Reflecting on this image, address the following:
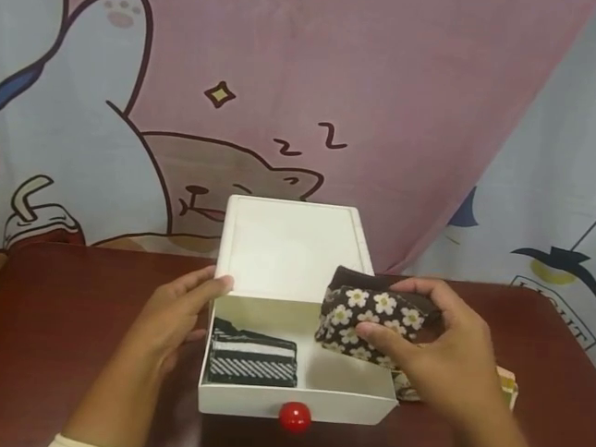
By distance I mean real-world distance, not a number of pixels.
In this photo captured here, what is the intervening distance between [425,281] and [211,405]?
0.235 m

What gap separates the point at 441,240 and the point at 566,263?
234 millimetres

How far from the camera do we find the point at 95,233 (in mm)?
766

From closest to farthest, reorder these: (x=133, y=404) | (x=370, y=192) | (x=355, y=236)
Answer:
(x=133, y=404)
(x=355, y=236)
(x=370, y=192)

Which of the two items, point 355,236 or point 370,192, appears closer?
point 355,236

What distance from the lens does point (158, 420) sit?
1.757 feet

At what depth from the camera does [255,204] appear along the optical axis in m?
0.591

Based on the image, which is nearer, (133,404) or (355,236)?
(133,404)

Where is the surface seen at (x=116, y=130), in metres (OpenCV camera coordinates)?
(-0.263, -0.150, 0.619)

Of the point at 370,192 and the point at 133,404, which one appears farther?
the point at 370,192

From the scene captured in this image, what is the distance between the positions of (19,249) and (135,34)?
1.622 feet

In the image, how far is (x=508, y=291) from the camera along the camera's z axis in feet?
2.881

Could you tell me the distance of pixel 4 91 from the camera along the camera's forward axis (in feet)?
1.837

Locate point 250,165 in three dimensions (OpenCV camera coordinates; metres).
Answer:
(-0.073, -0.098, 0.660)

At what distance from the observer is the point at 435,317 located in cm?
36.8

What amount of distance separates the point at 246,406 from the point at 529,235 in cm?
62.6

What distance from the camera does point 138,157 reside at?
2.136ft

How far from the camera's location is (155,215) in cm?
72.9

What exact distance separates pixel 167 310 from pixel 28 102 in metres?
0.414

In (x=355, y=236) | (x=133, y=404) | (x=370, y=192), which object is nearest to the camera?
(x=133, y=404)

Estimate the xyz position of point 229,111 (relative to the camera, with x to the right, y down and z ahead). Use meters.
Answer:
(-0.095, -0.172, 0.600)

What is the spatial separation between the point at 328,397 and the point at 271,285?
14.0 centimetres

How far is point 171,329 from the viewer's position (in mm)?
402
